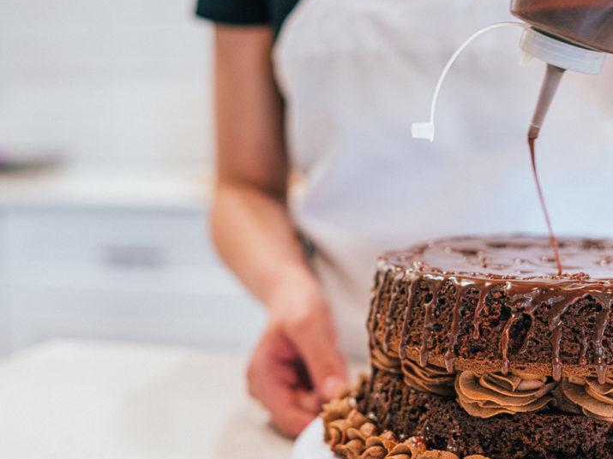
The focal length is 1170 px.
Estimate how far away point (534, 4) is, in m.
0.55
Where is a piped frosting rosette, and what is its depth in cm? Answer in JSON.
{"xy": [609, 397], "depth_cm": 59.9}
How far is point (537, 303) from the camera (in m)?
0.60
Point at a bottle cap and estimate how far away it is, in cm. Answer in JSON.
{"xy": [561, 52], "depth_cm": 56.4}
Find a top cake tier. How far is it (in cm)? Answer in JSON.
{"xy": [585, 307], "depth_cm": 59.7}
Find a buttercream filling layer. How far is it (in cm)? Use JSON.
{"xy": [574, 390], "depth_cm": 60.8}
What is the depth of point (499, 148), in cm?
89.7
